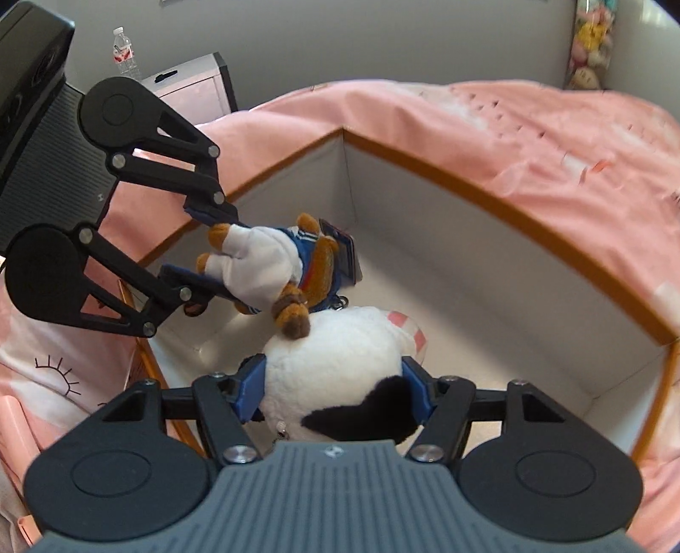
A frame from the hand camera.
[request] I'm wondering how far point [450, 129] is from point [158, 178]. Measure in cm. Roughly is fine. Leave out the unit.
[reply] 31
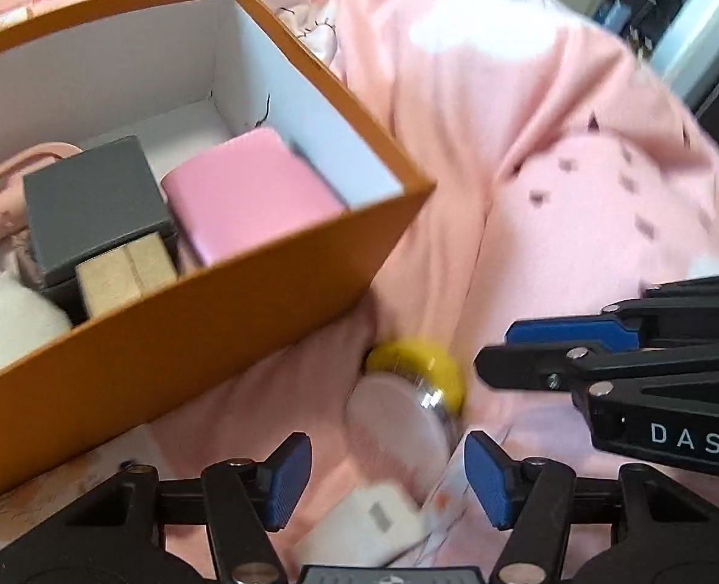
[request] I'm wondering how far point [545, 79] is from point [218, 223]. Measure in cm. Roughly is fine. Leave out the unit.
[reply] 24
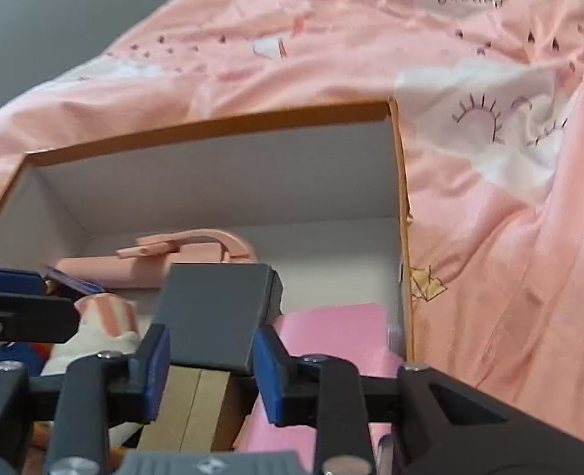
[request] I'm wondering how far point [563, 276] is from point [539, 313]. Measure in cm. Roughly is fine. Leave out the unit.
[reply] 3
